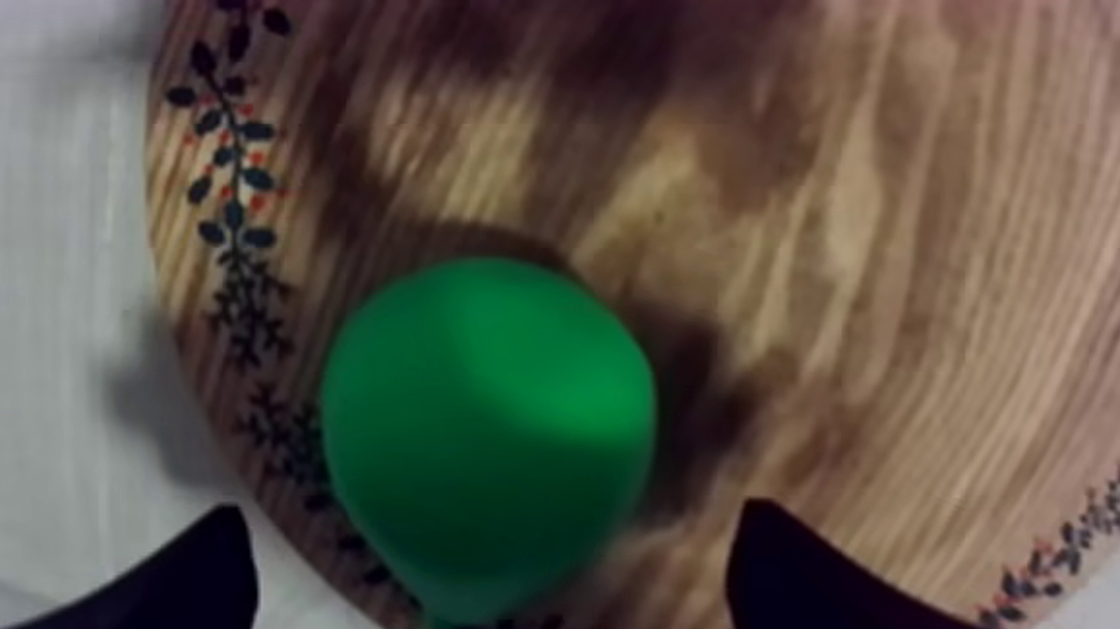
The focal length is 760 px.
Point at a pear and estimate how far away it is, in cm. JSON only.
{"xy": [490, 436], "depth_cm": 12.8}
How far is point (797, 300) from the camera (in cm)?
17.0
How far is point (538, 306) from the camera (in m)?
0.131
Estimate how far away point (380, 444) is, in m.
0.130
